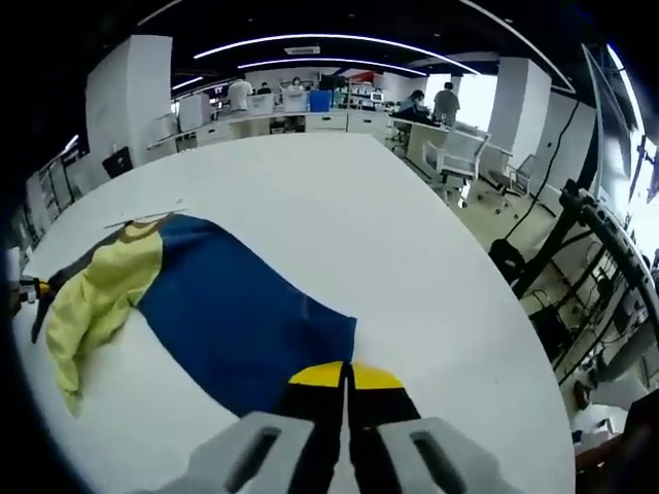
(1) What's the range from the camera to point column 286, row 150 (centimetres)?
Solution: 53.9 cm
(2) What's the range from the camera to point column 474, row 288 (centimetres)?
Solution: 20.2 cm
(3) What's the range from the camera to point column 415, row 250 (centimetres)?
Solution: 24.2 cm
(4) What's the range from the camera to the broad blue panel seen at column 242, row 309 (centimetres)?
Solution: 17.1 cm
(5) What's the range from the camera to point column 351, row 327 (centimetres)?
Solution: 15.3 cm
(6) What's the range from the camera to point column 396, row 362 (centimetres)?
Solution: 14.6 cm
